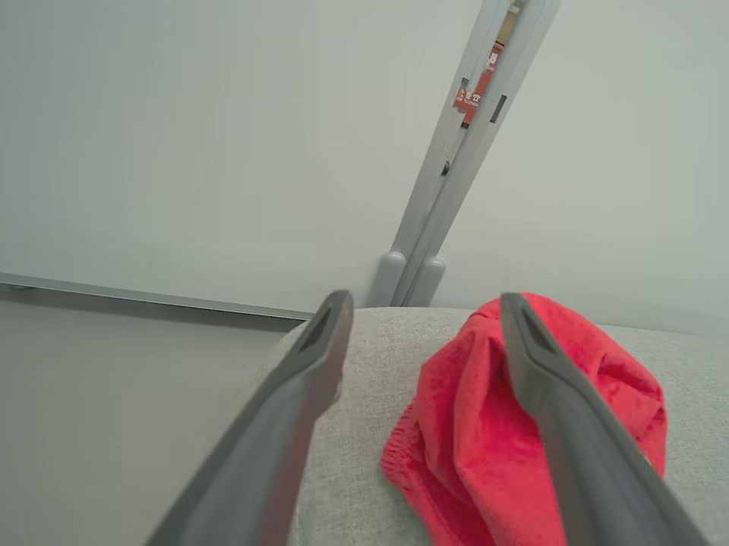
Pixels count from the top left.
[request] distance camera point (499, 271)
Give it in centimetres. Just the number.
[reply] 63.2
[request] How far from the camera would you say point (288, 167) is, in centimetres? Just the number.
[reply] 49.8
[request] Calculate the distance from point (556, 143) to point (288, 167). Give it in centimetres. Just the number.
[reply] 36.9
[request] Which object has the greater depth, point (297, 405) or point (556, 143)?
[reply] point (556, 143)
